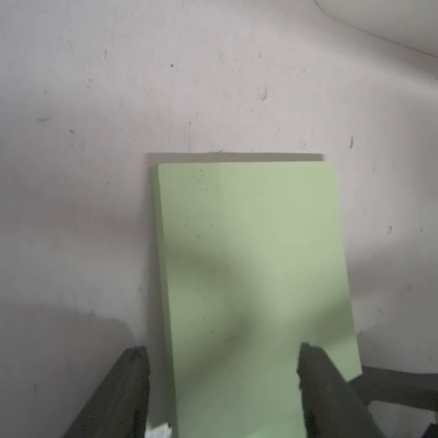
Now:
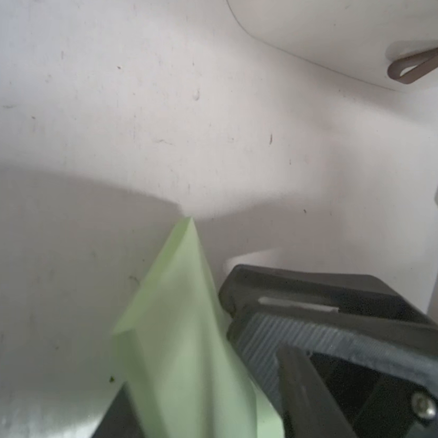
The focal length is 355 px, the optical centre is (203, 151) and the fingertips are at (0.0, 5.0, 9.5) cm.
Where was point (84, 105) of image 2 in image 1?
[130, 112]
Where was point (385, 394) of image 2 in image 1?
out of view
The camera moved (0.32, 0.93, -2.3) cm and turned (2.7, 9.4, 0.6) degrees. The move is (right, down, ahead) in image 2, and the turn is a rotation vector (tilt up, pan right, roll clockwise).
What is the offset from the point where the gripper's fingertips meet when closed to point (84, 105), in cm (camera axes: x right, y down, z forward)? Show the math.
Match in image 1: (130, 112)
Lens distortion: small
Without the rotation = (130, 112) rotated by (-2.7, -9.4, -0.6) degrees = (67, 129)
Shift in y = 129 - 105 = 24 px
Pixels from centre = 129 - 151 = -22 px
Depth = (focal length * move down - pixels from centre * move ahead) / shift = (355 * 0.93 - (-22) * (-2.3)) / 24 = (330.15 - 50.6) / 24 = 279.55 / 24 = 11.6 cm
Right of the camera = (x - centre x) * depth / focal length = (84 - 203) * 11.6 / 355 = -3.9 cm
Down from the camera = (y - centre y) * depth / focal length = (105 - 151) * 11.6 / 355 = -1.5 cm
From the fingertips = (right, down, depth) - fingertips = (-3.9, -1.5, 11.6) - (0.0, 5.0, 9.5) = (-3.9, -6.5, 2.1) cm
Would closing now pinch that exact spot? no
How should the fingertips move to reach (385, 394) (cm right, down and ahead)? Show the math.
Match in image 1: out of view, so can't triangulate
Depth by eye: about 13.1 cm
Right of the camera: about 6.7 cm
Down from the camera: about 8.4 cm
From the fingertips = (right, down, depth) - fingertips = (6.7, 8.4, 13.1) - (0.0, 5.0, 9.5) = (6.7, 3.4, 3.6) cm
Would closing now pinch that exact spot? no
